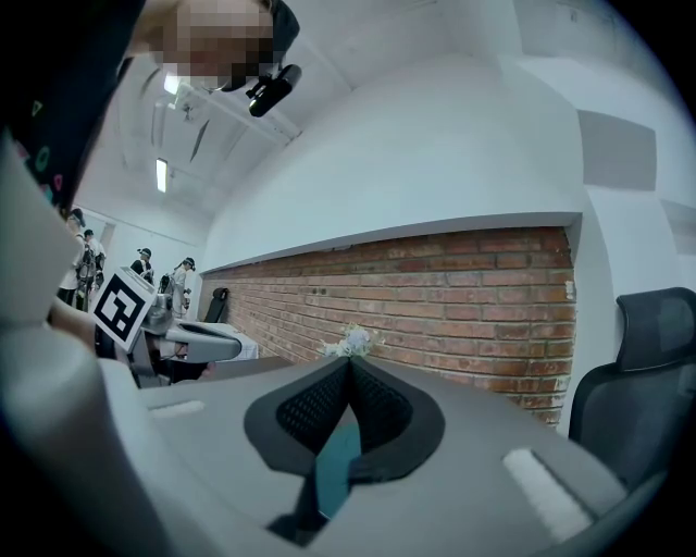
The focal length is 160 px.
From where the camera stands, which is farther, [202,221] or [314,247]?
[202,221]

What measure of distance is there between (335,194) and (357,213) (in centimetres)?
20.3

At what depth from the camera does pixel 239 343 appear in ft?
0.646

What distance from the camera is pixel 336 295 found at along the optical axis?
805 millimetres

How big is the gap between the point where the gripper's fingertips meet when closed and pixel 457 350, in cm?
55.0

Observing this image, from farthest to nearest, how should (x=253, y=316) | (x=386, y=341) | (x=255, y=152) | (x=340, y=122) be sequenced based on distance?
(x=255, y=152), (x=253, y=316), (x=340, y=122), (x=386, y=341)

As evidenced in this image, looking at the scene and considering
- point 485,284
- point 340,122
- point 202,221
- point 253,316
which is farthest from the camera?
point 202,221

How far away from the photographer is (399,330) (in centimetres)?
59.8

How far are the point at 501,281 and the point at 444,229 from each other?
26.2 cm

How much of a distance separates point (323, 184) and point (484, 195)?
753mm

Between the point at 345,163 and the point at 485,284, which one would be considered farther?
the point at 345,163

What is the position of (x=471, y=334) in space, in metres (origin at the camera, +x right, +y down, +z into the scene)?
(0.397, 0.193, 0.454)

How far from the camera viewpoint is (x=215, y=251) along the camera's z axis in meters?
2.122

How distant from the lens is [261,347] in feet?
3.686

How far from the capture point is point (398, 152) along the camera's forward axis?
0.596 meters

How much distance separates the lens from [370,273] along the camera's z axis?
2.361 ft

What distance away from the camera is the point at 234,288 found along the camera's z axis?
168.4 centimetres

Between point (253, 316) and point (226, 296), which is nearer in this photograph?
point (253, 316)

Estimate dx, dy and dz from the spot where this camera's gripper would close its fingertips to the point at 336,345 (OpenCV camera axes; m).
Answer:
(-0.046, 0.212, 0.492)

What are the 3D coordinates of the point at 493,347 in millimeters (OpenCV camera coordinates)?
(455, 229, 405)

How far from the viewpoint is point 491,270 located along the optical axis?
0.455 m

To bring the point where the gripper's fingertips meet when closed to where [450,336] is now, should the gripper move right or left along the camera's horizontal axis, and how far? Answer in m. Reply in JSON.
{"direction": "right", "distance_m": 0.347}

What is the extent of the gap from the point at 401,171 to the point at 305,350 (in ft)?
3.242

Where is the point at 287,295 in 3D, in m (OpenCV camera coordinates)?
(-0.412, 0.128, 1.037)

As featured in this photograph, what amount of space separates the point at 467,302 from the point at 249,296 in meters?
1.604

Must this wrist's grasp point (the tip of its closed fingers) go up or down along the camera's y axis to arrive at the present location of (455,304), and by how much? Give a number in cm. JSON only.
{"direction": "down", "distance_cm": 4.4}

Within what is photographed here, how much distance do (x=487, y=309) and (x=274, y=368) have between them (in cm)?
98.8
